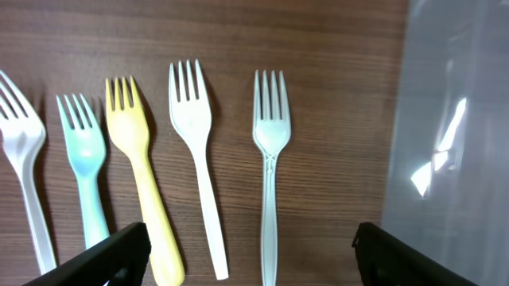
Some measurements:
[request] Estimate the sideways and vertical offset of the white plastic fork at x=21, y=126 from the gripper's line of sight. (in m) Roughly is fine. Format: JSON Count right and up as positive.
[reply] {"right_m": -0.16, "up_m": 0.01}
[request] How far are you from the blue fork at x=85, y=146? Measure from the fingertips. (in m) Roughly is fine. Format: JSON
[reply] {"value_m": 0.15}
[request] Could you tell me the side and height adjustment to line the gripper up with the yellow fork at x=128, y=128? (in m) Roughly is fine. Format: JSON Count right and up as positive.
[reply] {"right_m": -0.09, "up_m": 0.00}
